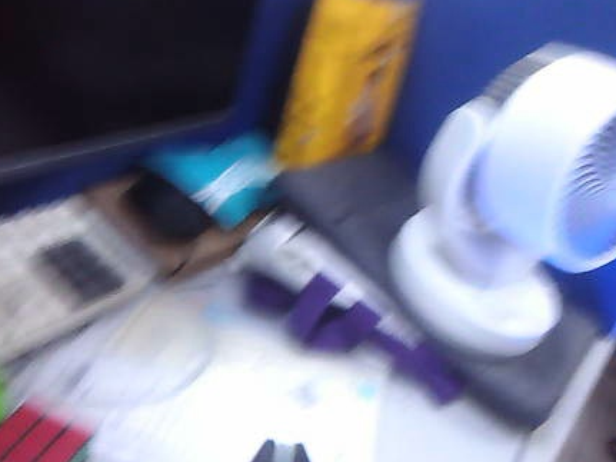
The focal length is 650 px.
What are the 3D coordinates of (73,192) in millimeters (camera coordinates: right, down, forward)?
(-276, -46, 786)

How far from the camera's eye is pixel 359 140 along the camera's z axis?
0.97 metres

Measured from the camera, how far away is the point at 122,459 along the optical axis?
54.7cm

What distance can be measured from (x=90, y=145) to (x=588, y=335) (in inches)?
25.03

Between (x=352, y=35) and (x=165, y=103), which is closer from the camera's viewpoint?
(x=165, y=103)

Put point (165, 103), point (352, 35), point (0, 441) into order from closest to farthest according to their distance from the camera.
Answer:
point (0, 441), point (165, 103), point (352, 35)

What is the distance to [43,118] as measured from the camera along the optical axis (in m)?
0.52

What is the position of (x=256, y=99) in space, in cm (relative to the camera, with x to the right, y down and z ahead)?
(-7.9, -20.2, 98.9)

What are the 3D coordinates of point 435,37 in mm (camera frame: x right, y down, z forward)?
(187, -285, 934)

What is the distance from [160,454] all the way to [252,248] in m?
0.28

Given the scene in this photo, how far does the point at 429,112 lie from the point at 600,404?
1.48m

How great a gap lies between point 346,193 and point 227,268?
7.13 inches

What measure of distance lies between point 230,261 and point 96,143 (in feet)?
0.89

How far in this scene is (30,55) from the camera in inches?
18.72

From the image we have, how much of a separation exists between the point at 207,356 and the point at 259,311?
0.10 meters

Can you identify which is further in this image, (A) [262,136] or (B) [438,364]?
(A) [262,136]

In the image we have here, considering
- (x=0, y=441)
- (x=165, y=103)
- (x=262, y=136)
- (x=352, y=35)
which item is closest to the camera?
(x=0, y=441)

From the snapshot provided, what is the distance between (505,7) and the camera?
0.86 meters

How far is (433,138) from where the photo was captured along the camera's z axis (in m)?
0.97

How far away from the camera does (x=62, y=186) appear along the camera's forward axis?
76.6cm

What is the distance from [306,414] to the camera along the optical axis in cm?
63.3

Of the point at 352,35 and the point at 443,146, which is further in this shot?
the point at 352,35

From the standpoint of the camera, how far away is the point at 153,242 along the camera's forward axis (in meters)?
0.77
